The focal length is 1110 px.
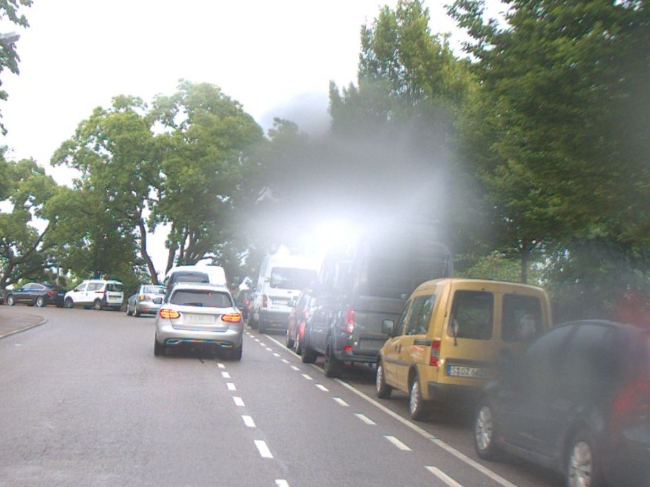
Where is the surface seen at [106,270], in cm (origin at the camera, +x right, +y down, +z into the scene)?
(-1507, 179, 7555)

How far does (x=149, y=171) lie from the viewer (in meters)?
67.0

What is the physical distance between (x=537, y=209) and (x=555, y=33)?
8384 mm

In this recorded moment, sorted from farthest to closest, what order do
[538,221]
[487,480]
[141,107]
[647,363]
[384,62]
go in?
1. [141,107]
2. [384,62]
3. [538,221]
4. [487,480]
5. [647,363]

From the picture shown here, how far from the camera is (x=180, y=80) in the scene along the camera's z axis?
69.0 metres

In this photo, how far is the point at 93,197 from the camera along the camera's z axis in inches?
2648

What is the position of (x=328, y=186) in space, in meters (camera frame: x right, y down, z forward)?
(0.07, -1.32, 26.79)

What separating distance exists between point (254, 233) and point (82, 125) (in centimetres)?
1535

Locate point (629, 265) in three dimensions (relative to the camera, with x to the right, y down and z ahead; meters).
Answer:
(7.03, 0.48, 26.42)

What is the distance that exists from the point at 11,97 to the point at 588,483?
95.8ft

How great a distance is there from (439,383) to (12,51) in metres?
24.4

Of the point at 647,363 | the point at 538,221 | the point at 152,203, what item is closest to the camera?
the point at 647,363

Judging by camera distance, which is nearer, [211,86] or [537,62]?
[537,62]

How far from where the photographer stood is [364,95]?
2710 centimetres

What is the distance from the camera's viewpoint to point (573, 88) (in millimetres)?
11140

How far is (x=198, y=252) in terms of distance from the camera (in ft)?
237

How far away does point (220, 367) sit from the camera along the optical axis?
20.1m

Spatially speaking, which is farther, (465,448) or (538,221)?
(538,221)

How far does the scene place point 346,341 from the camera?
19.1 meters

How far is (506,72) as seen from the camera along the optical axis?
39.3ft

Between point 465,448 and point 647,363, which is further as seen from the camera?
point 465,448

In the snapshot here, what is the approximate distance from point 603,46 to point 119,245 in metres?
66.6

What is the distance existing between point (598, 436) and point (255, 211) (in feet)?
205
